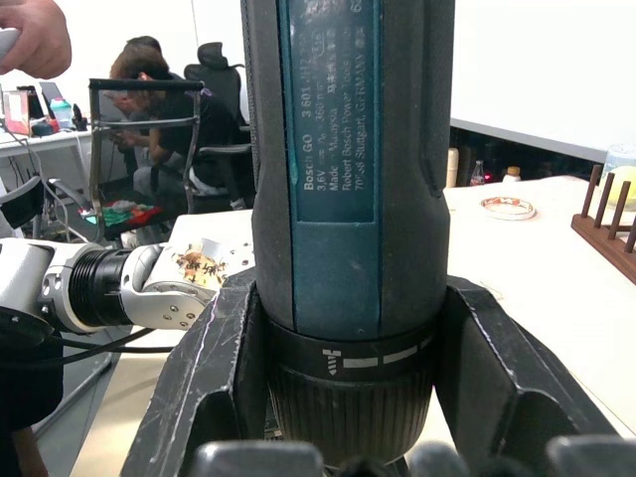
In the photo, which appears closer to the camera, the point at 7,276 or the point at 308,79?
the point at 308,79

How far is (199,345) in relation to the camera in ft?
0.207

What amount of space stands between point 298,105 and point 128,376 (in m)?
0.360

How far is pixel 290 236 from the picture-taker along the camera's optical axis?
66 mm

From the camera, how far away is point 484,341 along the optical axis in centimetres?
6.4

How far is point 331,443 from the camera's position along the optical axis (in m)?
0.078

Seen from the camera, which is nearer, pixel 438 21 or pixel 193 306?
pixel 438 21

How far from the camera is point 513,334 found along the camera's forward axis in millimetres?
65

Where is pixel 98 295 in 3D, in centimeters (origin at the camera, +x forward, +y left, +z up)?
(27.2, 15.5, -4.2)

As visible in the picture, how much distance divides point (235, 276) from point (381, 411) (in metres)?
0.040

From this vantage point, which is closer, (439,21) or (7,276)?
(439,21)

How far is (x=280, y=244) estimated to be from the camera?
0.068m

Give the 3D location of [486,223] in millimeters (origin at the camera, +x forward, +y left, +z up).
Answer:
(619, -264, 19)

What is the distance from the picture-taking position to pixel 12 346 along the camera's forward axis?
0.885ft

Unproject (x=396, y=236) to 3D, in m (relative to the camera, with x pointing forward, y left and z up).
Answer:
(0.064, -0.012, 0.000)

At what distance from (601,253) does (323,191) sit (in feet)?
1.882

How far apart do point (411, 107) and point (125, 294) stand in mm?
255

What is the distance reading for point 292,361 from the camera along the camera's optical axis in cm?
7.4

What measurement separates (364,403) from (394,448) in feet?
0.050

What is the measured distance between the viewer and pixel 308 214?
0.065m

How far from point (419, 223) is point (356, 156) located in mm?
15
